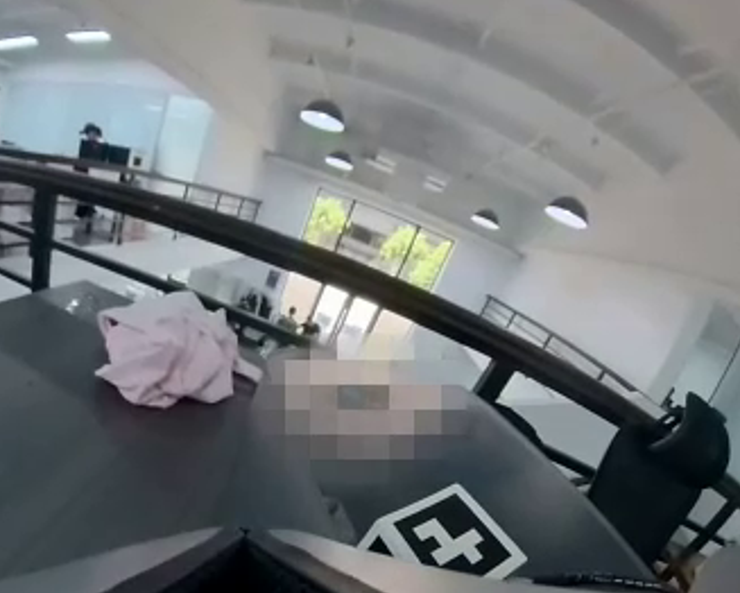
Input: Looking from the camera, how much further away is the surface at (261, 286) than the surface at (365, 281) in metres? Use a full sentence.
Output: Measured from the camera, the surface at (261, 286) sits behind the surface at (365, 281) by 7.24 m.
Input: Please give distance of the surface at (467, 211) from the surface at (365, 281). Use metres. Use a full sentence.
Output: A straight line from the surface at (467, 211) to the surface at (365, 281) would be 6.88 m long.
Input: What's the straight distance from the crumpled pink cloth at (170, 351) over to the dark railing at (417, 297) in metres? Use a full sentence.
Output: From the crumpled pink cloth at (170, 351) to the dark railing at (417, 297) it is 0.60 m.
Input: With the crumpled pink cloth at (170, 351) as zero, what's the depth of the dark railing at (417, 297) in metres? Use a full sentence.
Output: The extra depth of the dark railing at (417, 297) over the crumpled pink cloth at (170, 351) is 0.43 m.
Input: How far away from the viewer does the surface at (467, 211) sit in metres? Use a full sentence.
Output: The estimated depth of the surface at (467, 211) from the camera is 7.24 m.
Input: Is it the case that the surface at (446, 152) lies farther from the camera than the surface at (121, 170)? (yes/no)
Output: yes
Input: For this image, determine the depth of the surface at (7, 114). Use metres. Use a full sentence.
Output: The estimated depth of the surface at (7, 114) from the camera is 3.76 m.
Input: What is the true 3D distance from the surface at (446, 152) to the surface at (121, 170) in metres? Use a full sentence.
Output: Between the surface at (446, 152) and the surface at (121, 170), the distance is 5.49 m.
